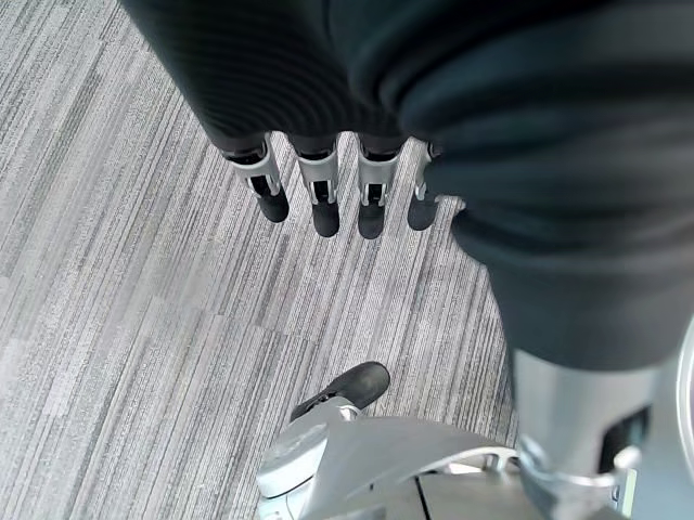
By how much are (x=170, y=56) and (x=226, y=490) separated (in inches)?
23.92

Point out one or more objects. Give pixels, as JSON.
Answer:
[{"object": "floor", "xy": [131, 325]}]

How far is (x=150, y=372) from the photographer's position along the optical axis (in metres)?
0.543

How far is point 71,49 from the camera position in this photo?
0.628 meters

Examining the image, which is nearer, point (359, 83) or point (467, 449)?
point (359, 83)

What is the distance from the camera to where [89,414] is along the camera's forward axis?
52.9 centimetres

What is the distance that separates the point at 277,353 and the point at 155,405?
0.203m

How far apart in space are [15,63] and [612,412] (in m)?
0.984

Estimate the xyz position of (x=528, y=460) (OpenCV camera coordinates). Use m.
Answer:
(0.042, 0.044, 0.082)

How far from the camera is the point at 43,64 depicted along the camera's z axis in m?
0.622

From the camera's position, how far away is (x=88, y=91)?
2.022 ft

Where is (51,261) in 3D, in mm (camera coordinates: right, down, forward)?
(-508, -30, 565)

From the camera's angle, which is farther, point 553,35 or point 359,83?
point 359,83

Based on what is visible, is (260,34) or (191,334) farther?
(191,334)

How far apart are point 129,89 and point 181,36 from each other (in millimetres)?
744

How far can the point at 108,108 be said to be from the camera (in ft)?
2.010

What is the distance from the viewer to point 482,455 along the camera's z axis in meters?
0.151

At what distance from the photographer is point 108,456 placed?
522 millimetres
